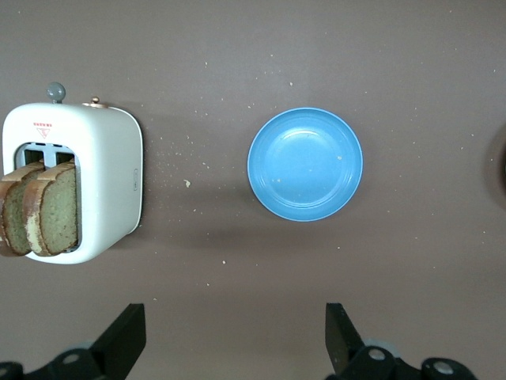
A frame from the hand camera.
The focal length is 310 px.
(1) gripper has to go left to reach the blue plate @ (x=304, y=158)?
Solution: No.
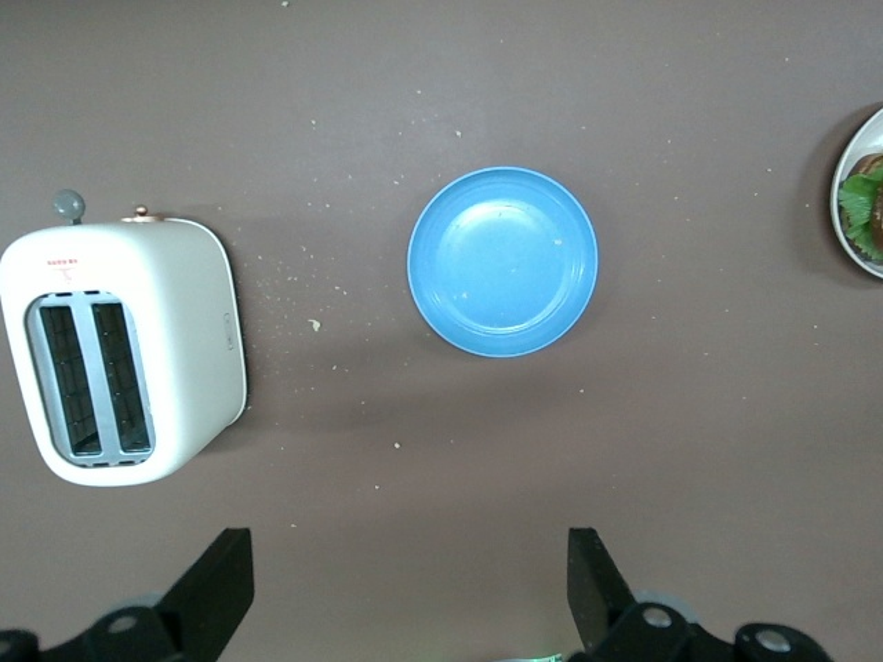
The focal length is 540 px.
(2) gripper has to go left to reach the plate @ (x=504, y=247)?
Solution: No.
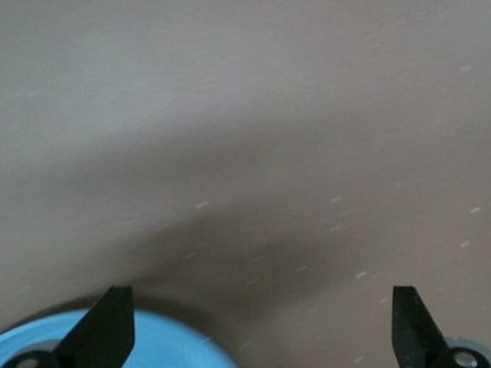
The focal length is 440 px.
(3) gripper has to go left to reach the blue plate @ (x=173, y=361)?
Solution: Yes.
